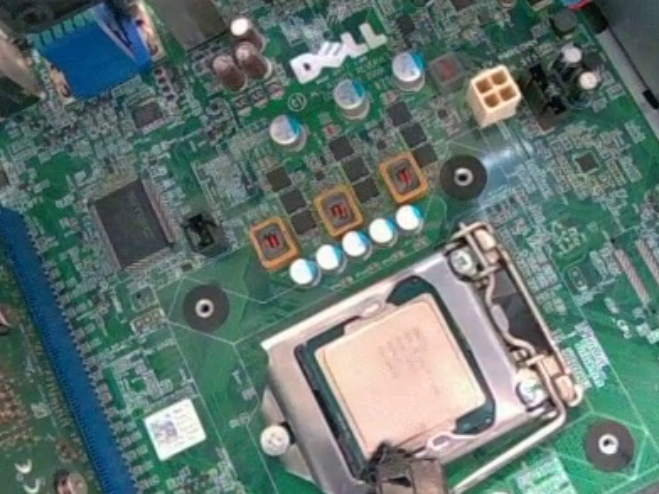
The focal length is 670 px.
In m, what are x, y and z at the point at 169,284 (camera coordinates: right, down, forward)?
(-0.042, 0.010, 0.179)

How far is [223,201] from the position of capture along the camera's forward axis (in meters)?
0.180

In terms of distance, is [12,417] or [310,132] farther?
[310,132]

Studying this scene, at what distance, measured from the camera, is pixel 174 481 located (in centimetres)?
17.2

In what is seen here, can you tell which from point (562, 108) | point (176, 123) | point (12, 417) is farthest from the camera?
point (176, 123)

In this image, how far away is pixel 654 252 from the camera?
0.167 metres

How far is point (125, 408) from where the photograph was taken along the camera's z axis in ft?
0.577

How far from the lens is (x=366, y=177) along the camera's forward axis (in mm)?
176

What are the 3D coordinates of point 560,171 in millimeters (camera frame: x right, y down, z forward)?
(61, -20, 172)

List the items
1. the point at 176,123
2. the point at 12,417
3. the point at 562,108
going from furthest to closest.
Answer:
the point at 176,123 → the point at 562,108 → the point at 12,417

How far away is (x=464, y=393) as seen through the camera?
16.1cm

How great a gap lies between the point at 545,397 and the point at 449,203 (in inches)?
2.13

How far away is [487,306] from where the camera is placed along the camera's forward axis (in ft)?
0.544

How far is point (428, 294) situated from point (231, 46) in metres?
0.085

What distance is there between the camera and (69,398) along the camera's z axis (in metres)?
0.167

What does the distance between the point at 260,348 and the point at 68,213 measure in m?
0.065

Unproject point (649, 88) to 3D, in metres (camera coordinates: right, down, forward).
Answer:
(0.090, -0.044, 0.180)

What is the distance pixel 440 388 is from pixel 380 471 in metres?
0.025

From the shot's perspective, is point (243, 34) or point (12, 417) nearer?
point (12, 417)

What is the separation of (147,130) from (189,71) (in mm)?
20

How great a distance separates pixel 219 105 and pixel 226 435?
0.288 ft

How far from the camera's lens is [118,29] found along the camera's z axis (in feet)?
0.592
